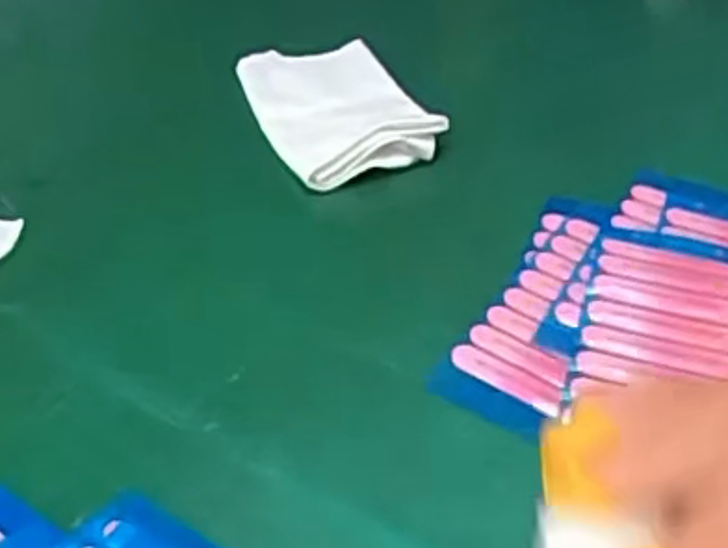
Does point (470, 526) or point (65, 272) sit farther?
point (65, 272)

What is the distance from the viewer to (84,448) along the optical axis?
32.2 centimetres

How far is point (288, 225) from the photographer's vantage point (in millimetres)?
415

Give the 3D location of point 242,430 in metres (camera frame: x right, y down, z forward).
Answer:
(-0.039, 0.050, 0.332)

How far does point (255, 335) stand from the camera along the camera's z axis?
1.213 feet

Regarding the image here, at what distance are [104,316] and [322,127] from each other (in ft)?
0.424

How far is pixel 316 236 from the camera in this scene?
41.2cm

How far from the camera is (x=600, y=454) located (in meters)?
0.261

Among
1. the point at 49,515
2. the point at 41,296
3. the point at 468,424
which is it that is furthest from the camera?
the point at 41,296

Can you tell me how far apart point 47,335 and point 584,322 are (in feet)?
0.612

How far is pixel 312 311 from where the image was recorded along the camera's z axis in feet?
1.259

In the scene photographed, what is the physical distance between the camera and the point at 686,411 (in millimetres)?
266

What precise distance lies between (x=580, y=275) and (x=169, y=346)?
148 mm

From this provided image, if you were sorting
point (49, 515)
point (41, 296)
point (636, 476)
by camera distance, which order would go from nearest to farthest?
1. point (636, 476)
2. point (49, 515)
3. point (41, 296)

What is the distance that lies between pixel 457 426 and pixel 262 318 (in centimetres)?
8.6

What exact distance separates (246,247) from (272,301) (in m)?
0.032

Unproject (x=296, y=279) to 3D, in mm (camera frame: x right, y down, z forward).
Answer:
(-26, 2, 393)

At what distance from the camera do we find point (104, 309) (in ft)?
1.224

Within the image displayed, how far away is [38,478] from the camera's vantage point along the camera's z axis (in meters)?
0.311

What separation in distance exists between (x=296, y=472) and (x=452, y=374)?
0.211ft

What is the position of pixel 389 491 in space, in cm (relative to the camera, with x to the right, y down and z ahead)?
(0.7, 6.6, 31.4)

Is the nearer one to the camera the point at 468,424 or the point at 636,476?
the point at 636,476
